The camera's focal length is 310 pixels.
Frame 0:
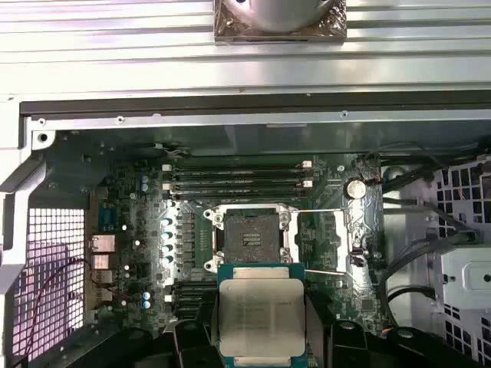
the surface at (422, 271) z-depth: 33.5 cm
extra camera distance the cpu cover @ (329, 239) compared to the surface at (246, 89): 13.8 cm
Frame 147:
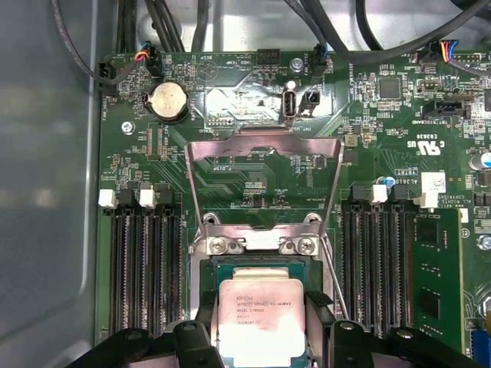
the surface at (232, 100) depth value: 17.0 cm
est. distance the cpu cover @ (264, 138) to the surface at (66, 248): 11.4 cm
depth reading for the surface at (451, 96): 16.7 cm
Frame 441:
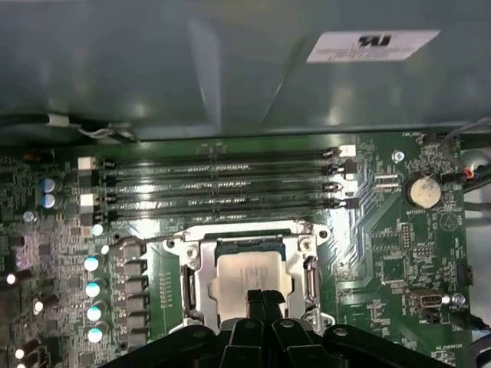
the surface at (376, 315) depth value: 19.2 cm
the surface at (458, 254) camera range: 19.7 cm
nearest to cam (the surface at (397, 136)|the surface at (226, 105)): The surface at (226, 105)
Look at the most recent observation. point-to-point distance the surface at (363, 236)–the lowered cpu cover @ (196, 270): 10.6 cm
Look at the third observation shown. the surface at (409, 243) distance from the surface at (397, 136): 6.9 cm
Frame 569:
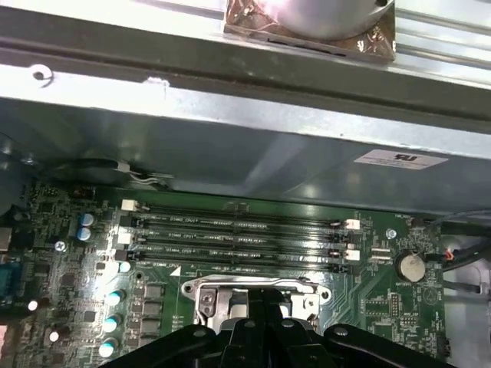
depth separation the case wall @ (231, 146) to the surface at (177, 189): 8.3 cm
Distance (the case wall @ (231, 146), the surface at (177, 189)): 9.3 cm
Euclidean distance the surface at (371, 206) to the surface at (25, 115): 19.8 cm
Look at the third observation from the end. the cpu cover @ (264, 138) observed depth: 16.8 cm
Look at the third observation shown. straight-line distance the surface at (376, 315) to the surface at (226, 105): 16.1 cm
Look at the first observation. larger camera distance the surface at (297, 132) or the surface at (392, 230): The surface at (392, 230)
